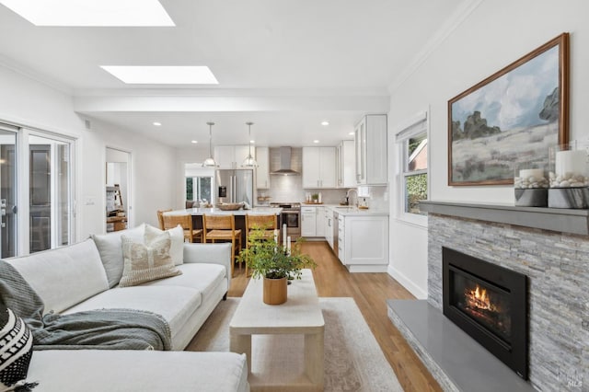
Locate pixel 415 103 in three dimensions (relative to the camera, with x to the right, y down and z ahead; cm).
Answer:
(138, -105, 314)

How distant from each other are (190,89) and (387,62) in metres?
2.59

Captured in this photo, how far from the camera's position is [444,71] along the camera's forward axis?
257 centimetres

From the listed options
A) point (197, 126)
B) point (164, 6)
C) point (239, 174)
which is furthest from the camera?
point (239, 174)

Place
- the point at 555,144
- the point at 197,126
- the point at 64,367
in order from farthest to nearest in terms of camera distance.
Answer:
1. the point at 197,126
2. the point at 555,144
3. the point at 64,367

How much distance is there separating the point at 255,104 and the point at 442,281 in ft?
10.2

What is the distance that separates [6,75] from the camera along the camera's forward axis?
3.04 metres

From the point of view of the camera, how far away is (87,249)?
6.97ft

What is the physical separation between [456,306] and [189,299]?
206cm

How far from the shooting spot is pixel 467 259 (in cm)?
201

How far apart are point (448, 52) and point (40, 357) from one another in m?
3.47

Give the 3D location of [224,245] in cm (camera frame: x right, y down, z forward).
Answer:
(-77, 54, 300)

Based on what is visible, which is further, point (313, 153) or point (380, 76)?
point (313, 153)

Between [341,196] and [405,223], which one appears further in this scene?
[341,196]

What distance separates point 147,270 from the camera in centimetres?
231

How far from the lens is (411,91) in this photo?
10.6ft

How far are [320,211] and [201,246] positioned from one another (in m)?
4.14

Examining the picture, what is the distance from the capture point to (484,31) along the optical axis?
6.65 ft

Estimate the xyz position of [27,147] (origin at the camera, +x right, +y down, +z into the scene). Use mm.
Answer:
(-3204, -579, 3307)

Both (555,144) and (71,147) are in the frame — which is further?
(71,147)

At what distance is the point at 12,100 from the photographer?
310 centimetres

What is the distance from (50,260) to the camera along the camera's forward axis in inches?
71.2

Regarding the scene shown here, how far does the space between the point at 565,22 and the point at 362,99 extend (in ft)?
8.48
